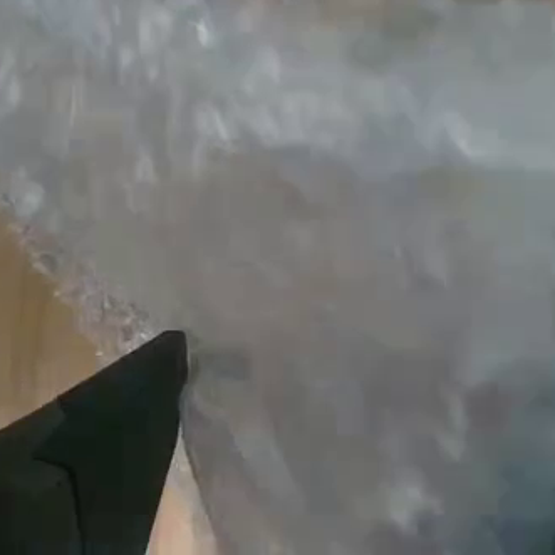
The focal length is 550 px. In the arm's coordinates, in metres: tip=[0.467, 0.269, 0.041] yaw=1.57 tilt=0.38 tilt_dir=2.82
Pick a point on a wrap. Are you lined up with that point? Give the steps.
Wrap: pixel (393, 203)
Where the gripper would land: (285, 330)
Error right in the image: about 0.030 m
Error up in the image: about 0.032 m
Image right, in the arm's axes = (cos(yaw), sin(yaw)) = (cos(1.57), sin(1.57)) = (0.001, 1.000)
Image up, in the arm's axes = (-sin(yaw), cos(yaw)) = (-1.000, 0.001)
Move = error right * image right + error up * image up = 0.030 * (0.001, 1.000) + 0.032 * (-1.000, 0.001) = (-0.032, 0.030) m
Target = tip + move = (0.467, 0.269) + (-0.032, 0.030) = (0.435, 0.299) m
Distance to move = sqrt((-0.032)^2 + 0.030^2) = 0.044 m
Lined up (within 0.02 m)? 0.044 >= 0.02, so no
